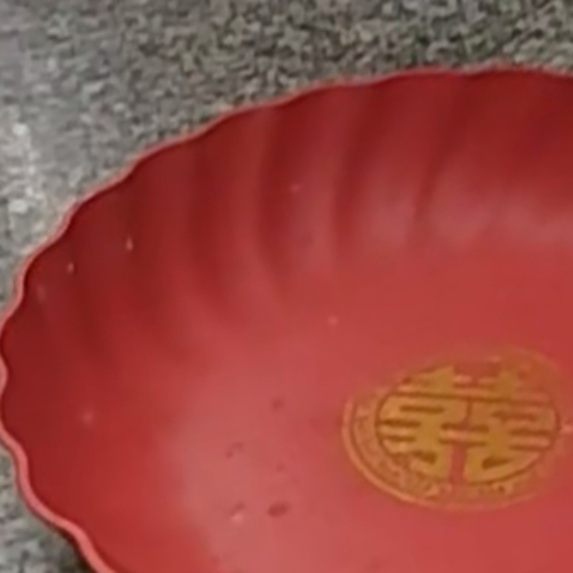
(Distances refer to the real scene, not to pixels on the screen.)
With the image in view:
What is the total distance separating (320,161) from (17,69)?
0.202m

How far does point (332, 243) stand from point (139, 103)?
149mm

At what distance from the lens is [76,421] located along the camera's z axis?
37.7 cm

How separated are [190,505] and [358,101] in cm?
15.8

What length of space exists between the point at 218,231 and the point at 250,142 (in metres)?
0.031

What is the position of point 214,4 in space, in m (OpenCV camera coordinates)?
(-0.032, -0.129, 0.634)

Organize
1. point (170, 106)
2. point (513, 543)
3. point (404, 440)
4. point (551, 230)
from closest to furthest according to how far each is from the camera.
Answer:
point (513, 543), point (404, 440), point (551, 230), point (170, 106)

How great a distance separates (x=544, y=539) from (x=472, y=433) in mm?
45

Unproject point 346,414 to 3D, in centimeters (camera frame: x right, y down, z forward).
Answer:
(1.7, 3.7, 39.1)

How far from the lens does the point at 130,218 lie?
42.3 centimetres

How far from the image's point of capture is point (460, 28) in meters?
0.593

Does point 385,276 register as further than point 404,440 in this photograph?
Yes

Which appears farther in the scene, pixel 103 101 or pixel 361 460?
pixel 103 101

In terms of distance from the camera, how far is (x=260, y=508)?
36.4 cm

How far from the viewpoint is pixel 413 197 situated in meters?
0.460

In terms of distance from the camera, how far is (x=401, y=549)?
1.147ft

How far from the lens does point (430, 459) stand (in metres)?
0.374

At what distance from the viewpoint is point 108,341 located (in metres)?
0.409

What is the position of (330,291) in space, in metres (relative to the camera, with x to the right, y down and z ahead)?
(0.015, 0.002, 0.444)

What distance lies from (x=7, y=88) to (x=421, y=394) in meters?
0.280

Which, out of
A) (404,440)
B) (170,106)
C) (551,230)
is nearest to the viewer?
(404,440)

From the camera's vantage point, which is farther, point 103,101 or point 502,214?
point 103,101

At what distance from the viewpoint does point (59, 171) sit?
535 millimetres
